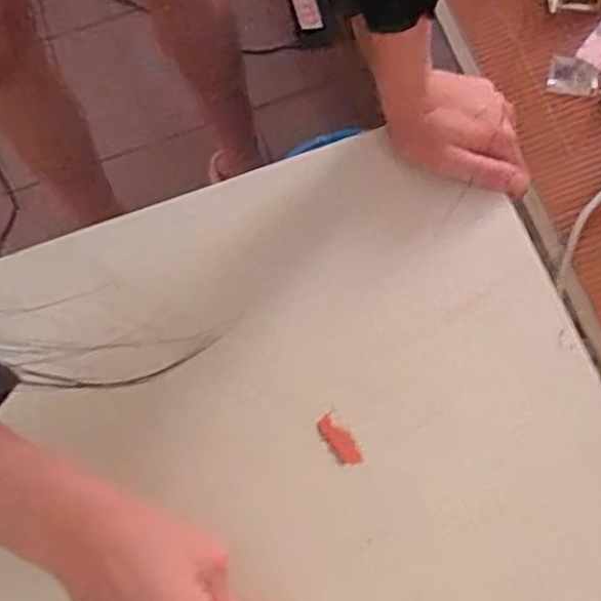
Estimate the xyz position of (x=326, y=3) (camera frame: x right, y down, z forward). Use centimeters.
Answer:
(1.8, -18.7, 46.9)

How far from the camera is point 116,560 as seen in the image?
0.36 metres

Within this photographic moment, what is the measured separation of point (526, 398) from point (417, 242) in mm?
144

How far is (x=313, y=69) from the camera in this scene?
1.10 m

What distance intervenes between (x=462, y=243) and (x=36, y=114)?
691mm

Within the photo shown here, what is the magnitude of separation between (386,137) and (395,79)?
0.04 metres

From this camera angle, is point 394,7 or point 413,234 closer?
point 394,7

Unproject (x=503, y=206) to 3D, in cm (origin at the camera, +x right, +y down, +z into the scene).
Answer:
(14.8, -6.9, 51.9)

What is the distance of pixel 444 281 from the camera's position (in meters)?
0.54

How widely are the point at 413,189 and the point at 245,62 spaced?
63.1 centimetres

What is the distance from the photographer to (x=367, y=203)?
0.56m

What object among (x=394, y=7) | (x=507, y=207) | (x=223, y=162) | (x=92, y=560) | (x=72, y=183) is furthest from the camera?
(x=223, y=162)

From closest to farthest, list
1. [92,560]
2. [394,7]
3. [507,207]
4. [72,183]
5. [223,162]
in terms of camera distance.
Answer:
[92,560]
[394,7]
[507,207]
[72,183]
[223,162]

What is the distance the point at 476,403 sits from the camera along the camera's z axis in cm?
51.0

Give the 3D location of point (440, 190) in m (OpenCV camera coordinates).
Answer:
(0.106, -0.083, 0.539)

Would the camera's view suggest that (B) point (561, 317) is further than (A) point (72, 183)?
No

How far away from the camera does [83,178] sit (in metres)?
1.07

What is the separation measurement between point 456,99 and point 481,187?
6.4cm

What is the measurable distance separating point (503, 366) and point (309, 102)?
707mm

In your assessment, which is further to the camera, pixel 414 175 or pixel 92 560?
pixel 414 175

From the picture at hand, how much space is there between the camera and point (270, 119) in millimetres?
1121

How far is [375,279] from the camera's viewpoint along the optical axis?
55.8 cm

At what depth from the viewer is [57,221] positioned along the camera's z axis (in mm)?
1043
